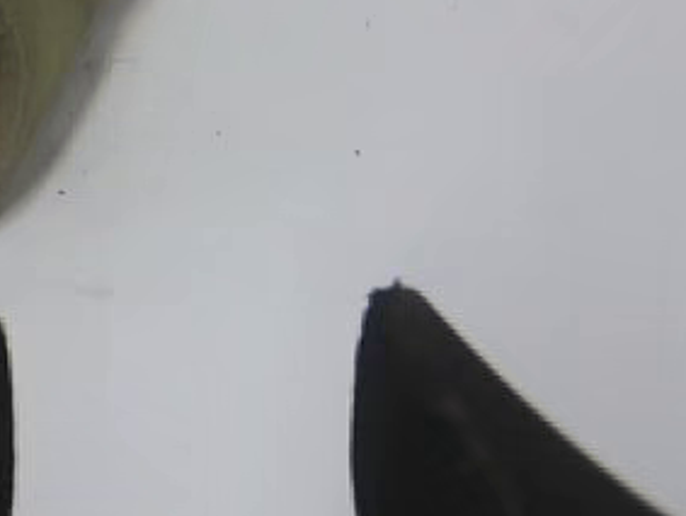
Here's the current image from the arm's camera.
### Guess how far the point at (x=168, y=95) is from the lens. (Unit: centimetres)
Looks like 40.7 centimetres.

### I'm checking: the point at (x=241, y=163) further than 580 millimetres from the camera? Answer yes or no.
No

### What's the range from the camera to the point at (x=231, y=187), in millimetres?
About 388 millimetres.

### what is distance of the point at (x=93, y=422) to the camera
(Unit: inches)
Looks like 13.7 inches.

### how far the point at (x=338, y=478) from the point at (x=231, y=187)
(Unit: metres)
It comes to 0.102 metres.

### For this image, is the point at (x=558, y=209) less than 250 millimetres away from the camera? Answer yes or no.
No

